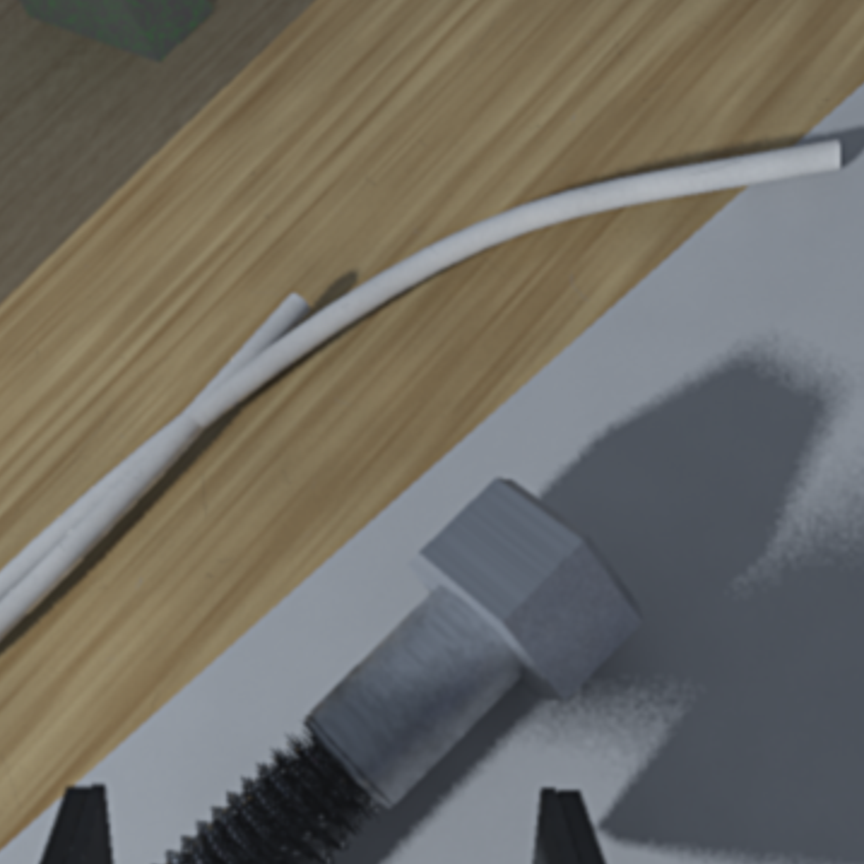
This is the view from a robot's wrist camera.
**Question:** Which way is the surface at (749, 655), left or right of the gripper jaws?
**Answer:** My answer: right.

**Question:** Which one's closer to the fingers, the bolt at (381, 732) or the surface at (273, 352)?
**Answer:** The closer one is the bolt at (381, 732).

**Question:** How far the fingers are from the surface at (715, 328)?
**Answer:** It measures 121 mm.

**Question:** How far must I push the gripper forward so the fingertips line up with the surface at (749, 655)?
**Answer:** Something like 23 mm.

